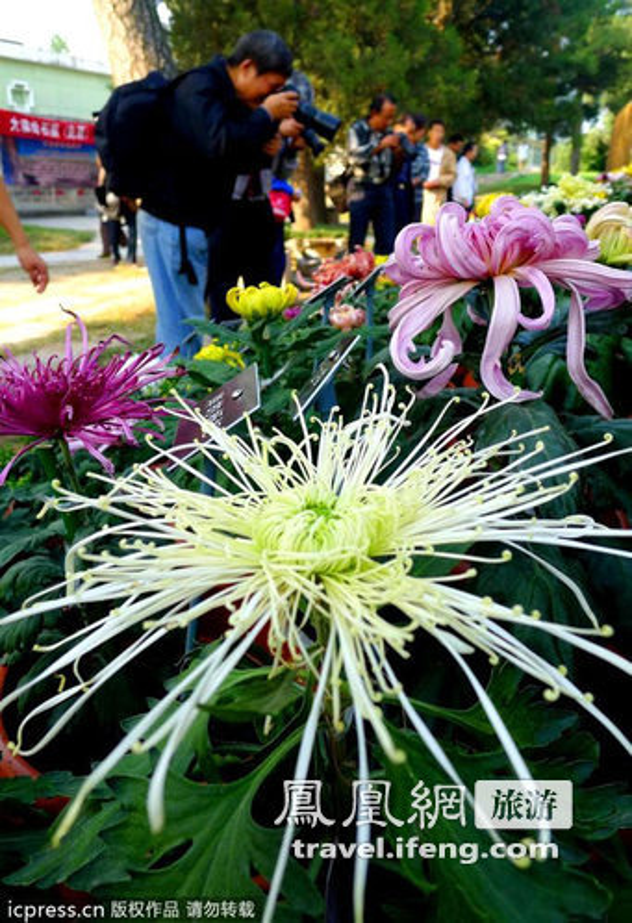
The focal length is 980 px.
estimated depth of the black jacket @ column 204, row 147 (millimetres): 3400
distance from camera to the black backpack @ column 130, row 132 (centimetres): 344.9
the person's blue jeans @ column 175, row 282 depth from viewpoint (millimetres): 3868
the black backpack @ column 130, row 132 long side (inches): 17.7
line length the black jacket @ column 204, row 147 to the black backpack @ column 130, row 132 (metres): 0.279
